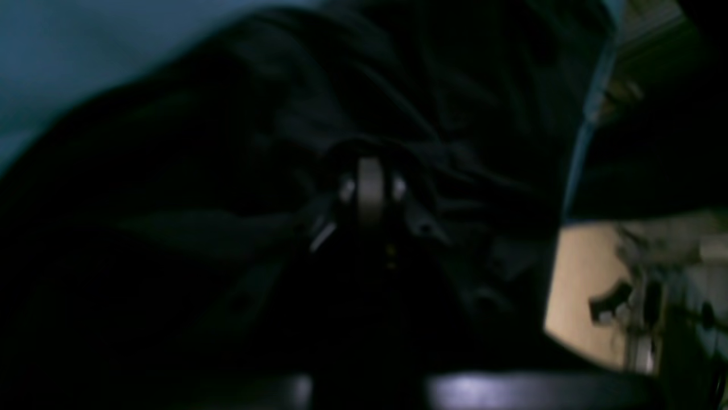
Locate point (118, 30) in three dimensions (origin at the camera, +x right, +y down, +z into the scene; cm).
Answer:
(-10.0, -7.1, 12.1)

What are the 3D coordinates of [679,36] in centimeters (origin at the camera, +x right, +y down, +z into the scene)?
(53.2, -29.5, 51.8)

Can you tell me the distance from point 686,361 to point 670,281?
0.430 metres

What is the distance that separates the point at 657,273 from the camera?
5.341ft

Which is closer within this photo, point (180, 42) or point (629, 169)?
point (180, 42)

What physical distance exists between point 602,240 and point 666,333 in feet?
2.044

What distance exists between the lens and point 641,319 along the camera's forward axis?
4.962 ft

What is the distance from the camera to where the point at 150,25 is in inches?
4.98

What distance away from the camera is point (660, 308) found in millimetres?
1566

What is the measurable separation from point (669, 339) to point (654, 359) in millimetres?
203

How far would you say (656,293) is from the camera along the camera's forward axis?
1.582 meters

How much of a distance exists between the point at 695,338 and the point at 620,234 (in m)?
0.796

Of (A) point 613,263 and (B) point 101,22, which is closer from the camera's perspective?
(B) point 101,22

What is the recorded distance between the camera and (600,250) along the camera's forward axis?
1.504 m

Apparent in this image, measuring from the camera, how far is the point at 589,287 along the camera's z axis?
55.83 inches

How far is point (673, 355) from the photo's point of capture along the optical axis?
1.574m

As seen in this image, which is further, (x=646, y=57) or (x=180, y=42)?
(x=646, y=57)

